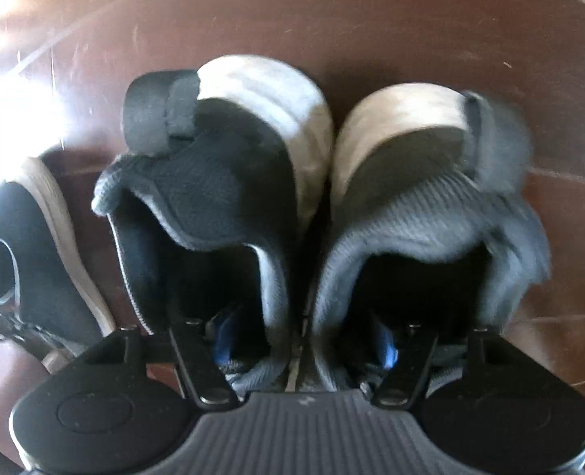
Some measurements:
Report the depth value at the spot at pixel 142,11. [cm] -> approximately 11.5 cm
Tell me the distance from the viewpoint to the spot at pixel 548,231. [cm] -> approximately 12.7 cm
With the spot at pixel 544,326 as zero, what's the depth of the spot at pixel 61,339? [cm] -> approximately 6.4 cm
depth check: the spot at pixel 79,127 vs the spot at pixel 98,304, which is farther -> the spot at pixel 98,304
the depth at the spot at pixel 240,18? [cm] -> approximately 11.4 cm
What is the true 3D distance from the spot at pixel 548,231 to the spot at pixel 142,11? [cm] -> approximately 26.3 cm
how far the spot at pixel 98,304 from the spot at pixel 61,339
[cm] -> approximately 6.3 cm
